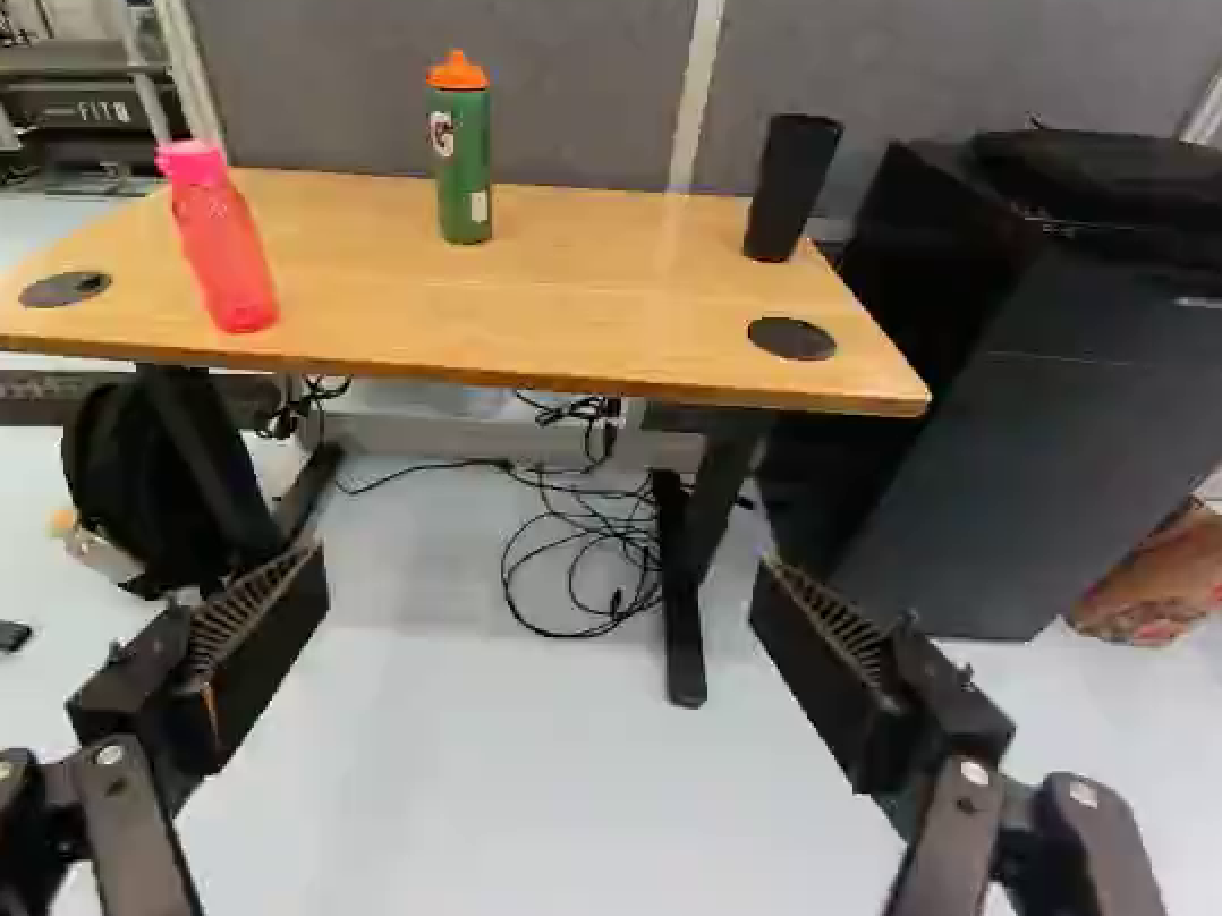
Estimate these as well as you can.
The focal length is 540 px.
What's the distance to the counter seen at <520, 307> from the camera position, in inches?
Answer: 25.2 inches
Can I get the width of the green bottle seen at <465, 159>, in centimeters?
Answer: 7.9 centimeters
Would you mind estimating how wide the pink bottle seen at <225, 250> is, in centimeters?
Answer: 7.3 centimeters
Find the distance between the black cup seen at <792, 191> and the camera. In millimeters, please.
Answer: 696 millimeters
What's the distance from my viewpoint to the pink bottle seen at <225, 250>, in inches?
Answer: 21.0 inches
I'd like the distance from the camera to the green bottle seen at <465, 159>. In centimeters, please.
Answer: 70.2 centimeters
